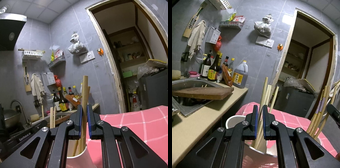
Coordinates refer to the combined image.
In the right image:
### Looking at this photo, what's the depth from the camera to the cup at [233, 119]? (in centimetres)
roughly 11.9 centimetres

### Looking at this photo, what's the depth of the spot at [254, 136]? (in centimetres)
roughly 6.3 centimetres

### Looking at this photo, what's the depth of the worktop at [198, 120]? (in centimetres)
roughly 19.7 centimetres

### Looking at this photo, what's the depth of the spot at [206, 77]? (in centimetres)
roughly 63.7 centimetres

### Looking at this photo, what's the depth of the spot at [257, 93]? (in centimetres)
roughly 80.8 centimetres

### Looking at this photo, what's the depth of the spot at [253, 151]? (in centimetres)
roughly 7.1 centimetres

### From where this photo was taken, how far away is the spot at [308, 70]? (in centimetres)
roughly 168.2 centimetres

